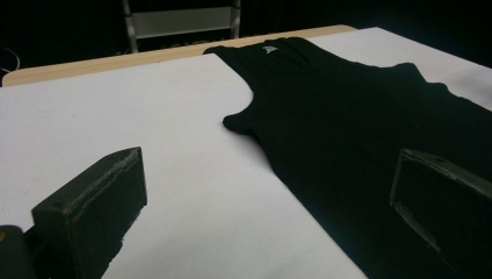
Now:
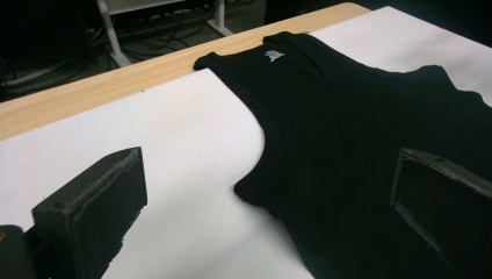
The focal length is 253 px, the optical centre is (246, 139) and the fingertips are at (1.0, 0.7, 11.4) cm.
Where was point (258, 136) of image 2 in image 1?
[248, 95]
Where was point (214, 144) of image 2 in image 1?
[211, 96]
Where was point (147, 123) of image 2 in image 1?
[159, 80]
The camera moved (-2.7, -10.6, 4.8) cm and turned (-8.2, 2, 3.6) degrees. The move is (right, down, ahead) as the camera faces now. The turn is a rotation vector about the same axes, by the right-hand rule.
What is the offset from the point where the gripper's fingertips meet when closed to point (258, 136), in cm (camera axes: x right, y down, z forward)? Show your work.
Match in image 1: (248, 95)
Lens distortion: small
Corrected for the turn = (248, 95) rotated by (8.2, -2, -3.6) degrees = (235, 57)
Parallax in y = 57 - 136 = -79 px
Pixels from centre = 57 - 139 = -82 px
Depth = (focal length · move down - pixels from centre · move ahead) / parallax = (253 · (-10.6) - (-82) · 4.8) / (-79) = (-2681.8 - (-393.6)) / (-79) = -2288.2 / (-79) = 29.0 cm
Right of the camera = (x - centre x) · depth / focal length = (258 - 246) · 29.0 / 253 = 1.4 cm
Down from the camera = (y - centre y) · depth / focal length = (136 - 139) · 29.0 / 253 = -0.3 cm
From the fingertips = (right, down, depth) - fingertips = (1.4, -0.3, 29.0) - (1.0, 0.7, 11.4) = (0.4, -1.0, 17.6) cm
Would closing now pinch that exact spot? no
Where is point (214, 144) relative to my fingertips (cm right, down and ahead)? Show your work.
Match in image 1: (211, 96)
Lens distortion: small
Corrected for the turn = (211, 96) rotated by (8.2, -2, -3.6) degrees = (197, 60)
Parallax in y = 60 - 144 = -84 px
Pixels from centre = 60 - 139 = -79 px
Depth = (focal length · move down - pixels from centre · move ahead) / parallax = (253 · (-10.6) - (-79) · 4.8) / (-84) = (-2681.8 - (-379.2)) / (-84) = -2302.6 / (-84) = 27.4 cm
Right of the camera = (x - centre x) · depth / focal length = (214 - 246) · 27.4 / 253 = -3.5 cm
Down from the camera = (y - centre y) · depth / focal length = (144 - 139) · 27.4 / 253 = 0.5 cm
From the fingertips = (right, down, depth) - fingertips = (-3.5, 0.5, 27.4) - (1.0, 0.7, 11.4) = (-4.5, -0.2, 16.0) cm
Would closing now pinch that exact spot? no
